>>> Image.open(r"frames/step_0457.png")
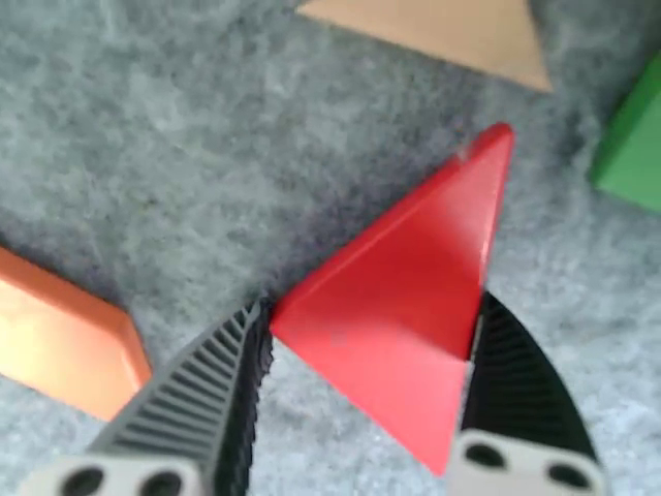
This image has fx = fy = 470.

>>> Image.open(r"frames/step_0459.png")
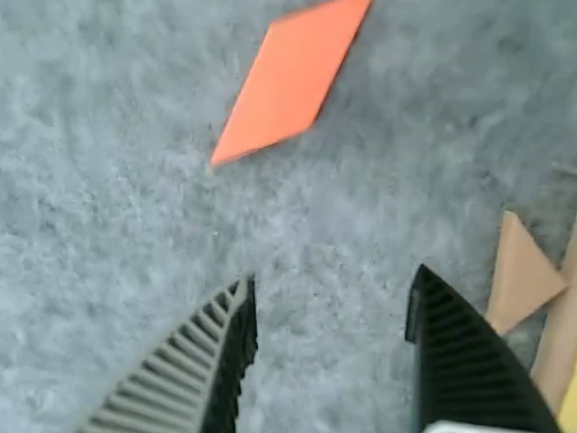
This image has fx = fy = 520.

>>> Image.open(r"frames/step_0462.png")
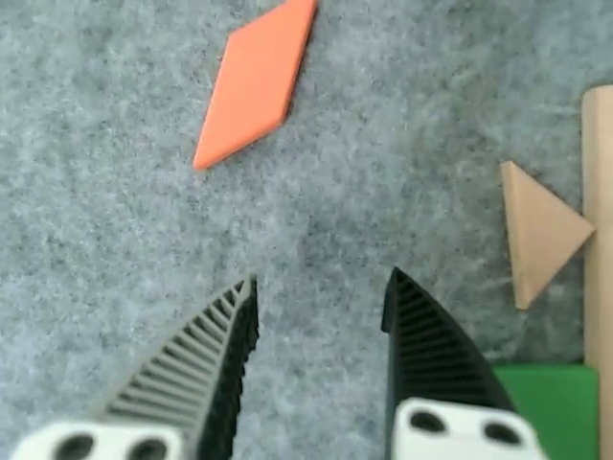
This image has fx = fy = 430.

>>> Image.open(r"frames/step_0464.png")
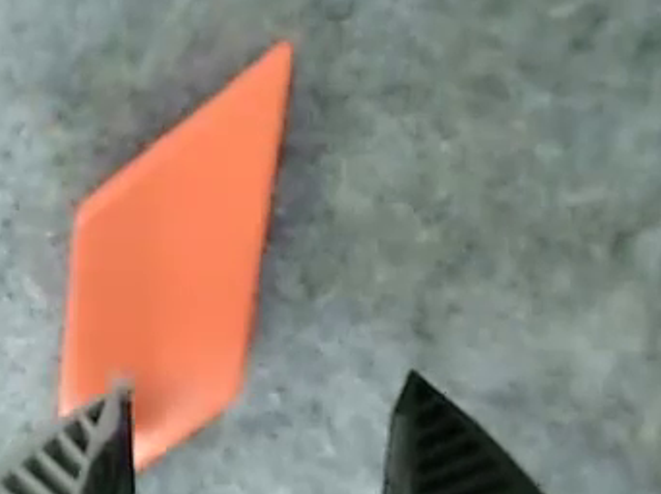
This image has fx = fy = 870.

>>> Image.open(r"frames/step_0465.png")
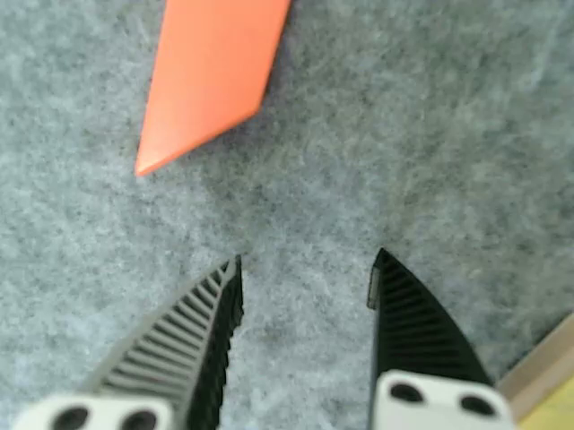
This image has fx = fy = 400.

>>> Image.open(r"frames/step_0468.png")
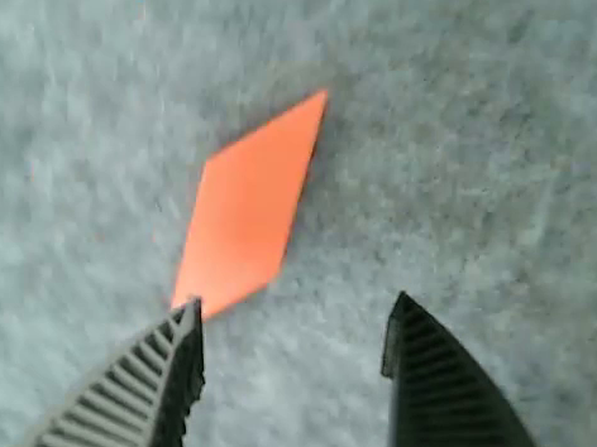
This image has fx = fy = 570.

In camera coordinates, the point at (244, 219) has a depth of 0.143 m.
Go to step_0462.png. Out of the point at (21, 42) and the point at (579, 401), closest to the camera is the point at (579, 401).
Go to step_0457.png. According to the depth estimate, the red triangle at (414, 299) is 0.112 m from the camera.
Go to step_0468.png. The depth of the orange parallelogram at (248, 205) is 0.143 m.
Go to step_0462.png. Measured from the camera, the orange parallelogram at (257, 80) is 0.142 m away.
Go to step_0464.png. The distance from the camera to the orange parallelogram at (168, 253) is 0.114 m.
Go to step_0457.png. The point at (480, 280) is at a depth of 0.109 m.
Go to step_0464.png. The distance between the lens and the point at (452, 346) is 0.127 m.
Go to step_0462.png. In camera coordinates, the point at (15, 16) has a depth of 0.158 m.
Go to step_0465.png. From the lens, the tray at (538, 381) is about 0.135 m away.
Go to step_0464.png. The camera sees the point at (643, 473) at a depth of 0.136 m.
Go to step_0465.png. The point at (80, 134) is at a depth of 0.108 m.
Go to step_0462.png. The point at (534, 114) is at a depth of 0.138 m.
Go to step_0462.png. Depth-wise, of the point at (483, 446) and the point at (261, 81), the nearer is the point at (483, 446).
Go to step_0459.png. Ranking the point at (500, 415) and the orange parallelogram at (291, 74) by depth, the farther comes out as the orange parallelogram at (291, 74).
